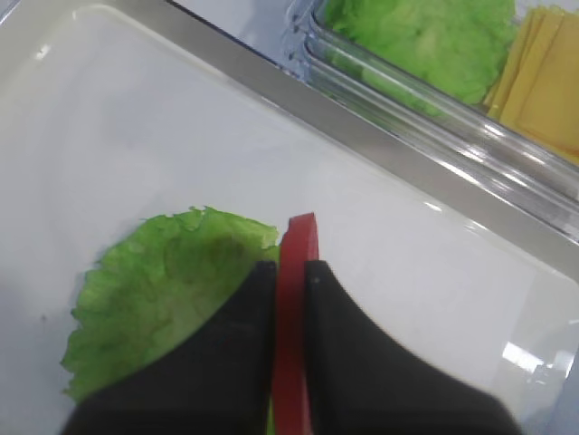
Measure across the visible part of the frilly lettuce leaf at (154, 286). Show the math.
Real span ≈ 10.1 cm
Edges: (62, 364), (239, 216)
Span in pixels = sqrt((239 - 62)^2 + (364 - 216)^2) = 231 px
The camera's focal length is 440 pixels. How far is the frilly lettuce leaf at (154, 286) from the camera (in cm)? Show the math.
Depth = focal length * real span / span in pixels = 440 * 10.1 / 231 = 19.2 cm
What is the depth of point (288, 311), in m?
0.121
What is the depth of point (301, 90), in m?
0.238
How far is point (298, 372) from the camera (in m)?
0.119
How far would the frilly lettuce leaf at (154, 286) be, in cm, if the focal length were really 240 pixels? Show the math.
Depth = focal length * real span / span in pixels = 240 * 10.1 / 231 = 10.5 cm
